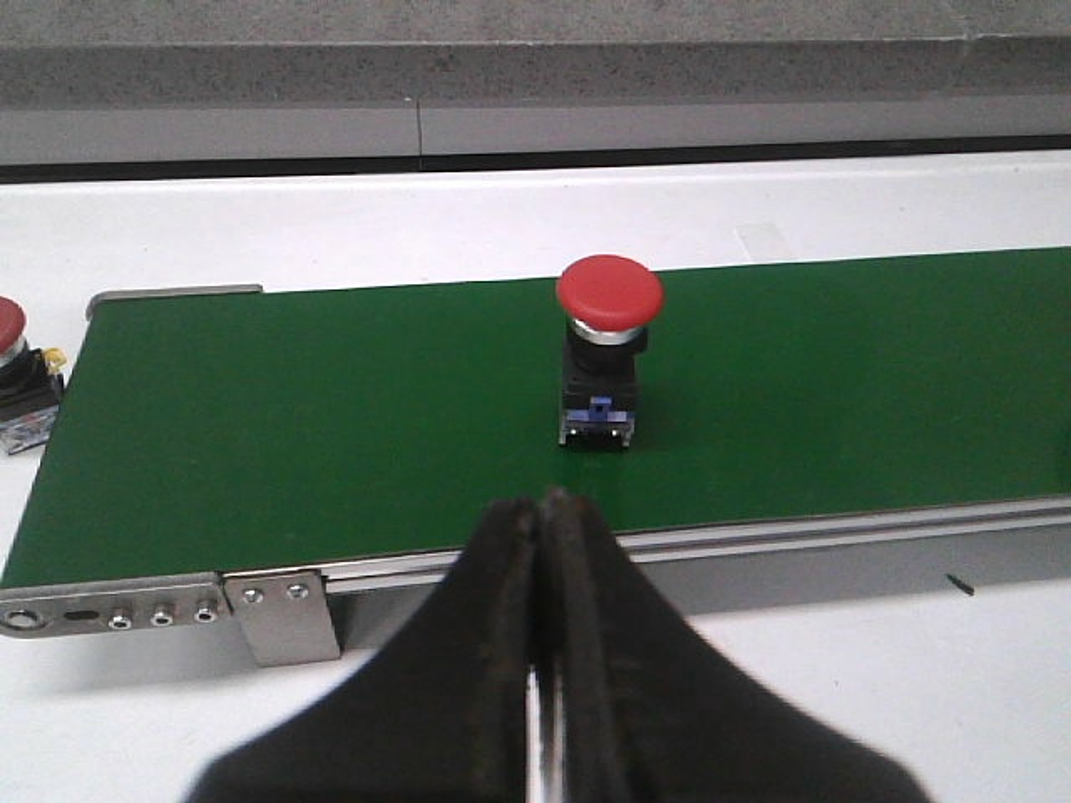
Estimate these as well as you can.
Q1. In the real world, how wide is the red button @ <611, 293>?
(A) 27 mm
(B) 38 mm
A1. B

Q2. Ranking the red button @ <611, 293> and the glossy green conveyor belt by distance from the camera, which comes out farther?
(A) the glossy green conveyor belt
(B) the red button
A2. A

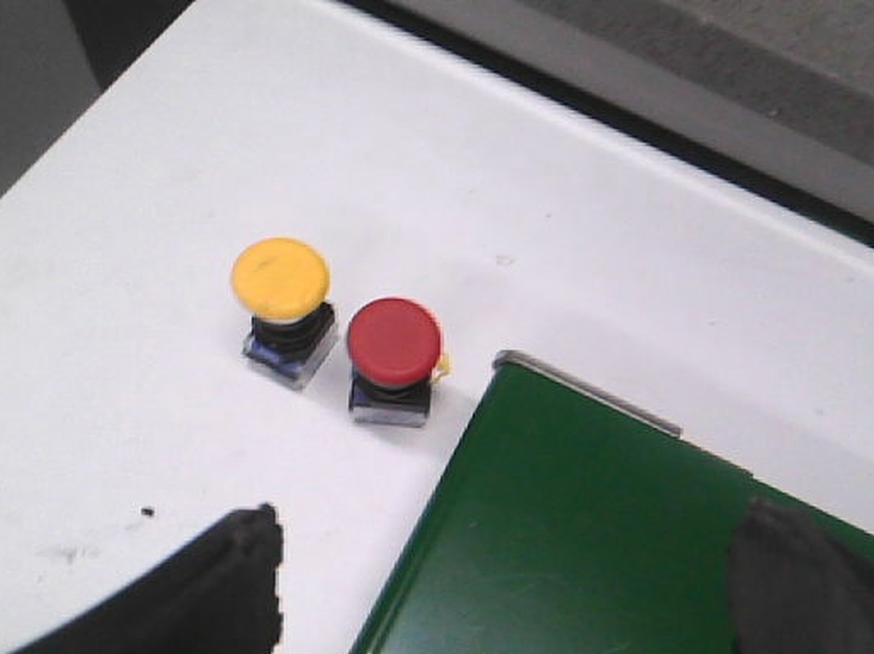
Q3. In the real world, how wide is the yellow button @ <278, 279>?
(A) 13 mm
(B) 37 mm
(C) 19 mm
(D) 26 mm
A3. B

